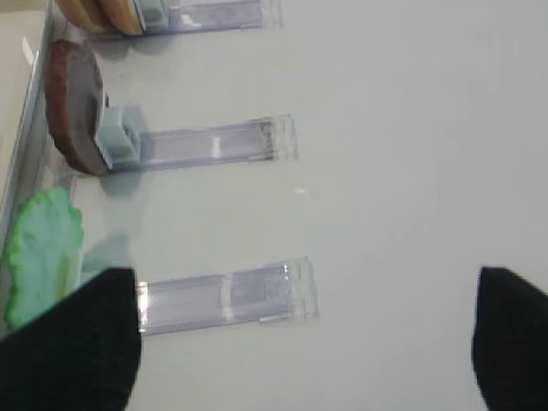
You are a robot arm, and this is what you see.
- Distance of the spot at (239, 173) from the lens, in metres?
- Depth: 0.430 metres.
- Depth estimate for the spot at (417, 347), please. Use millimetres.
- About 351 millimetres from the camera.
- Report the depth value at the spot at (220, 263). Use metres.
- Somewhere near 0.390 metres.
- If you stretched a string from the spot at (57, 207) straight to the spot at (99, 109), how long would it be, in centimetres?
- Approximately 9.8 centimetres.
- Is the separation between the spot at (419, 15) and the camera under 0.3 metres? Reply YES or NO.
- NO.
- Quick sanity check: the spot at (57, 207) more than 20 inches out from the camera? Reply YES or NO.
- NO.
